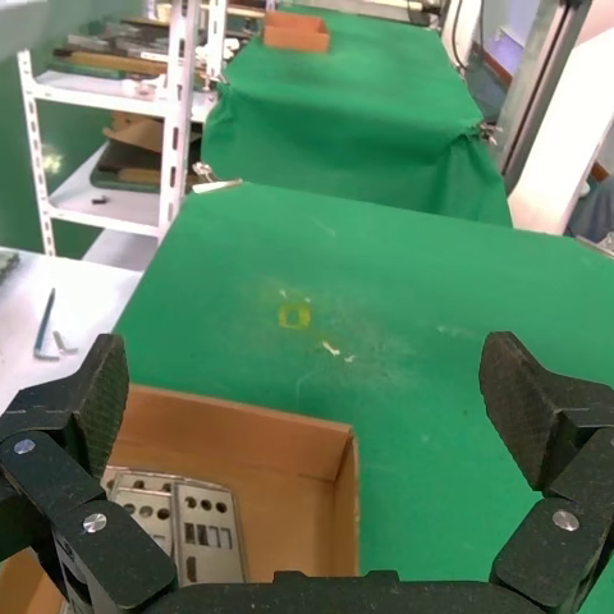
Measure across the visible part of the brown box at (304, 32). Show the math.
Real span: about 18.9 cm
Edges: (264, 28), (329, 36)
Apparent span = sqrt((329 - 264)^2 + (36 - 28)^2) = 65 px
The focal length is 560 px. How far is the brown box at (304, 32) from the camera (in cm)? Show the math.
Depth = focal length * real span / apparent span = 560 * 18.9 / 65 = 162.8 cm
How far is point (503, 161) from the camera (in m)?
1.810
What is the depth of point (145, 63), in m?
1.481
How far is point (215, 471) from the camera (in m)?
0.407
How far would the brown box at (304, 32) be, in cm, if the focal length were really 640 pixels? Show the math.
Depth = focal length * real span / apparent span = 640 * 18.9 / 65 = 186.1 cm
